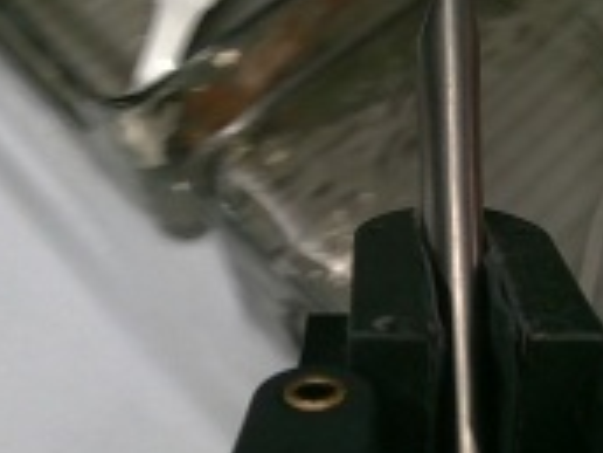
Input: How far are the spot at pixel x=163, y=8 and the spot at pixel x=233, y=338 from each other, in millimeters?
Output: approx 129 mm
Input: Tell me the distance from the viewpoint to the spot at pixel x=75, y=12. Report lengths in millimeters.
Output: It's about 312 mm away.
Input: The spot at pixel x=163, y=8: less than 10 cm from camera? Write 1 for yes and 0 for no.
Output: 0
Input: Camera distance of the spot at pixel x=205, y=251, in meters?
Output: Estimated at 0.256 m.
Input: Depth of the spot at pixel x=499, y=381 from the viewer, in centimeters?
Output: The depth is 8.2 cm.
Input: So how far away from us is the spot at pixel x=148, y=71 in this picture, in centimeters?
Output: Close to 27.0 cm.
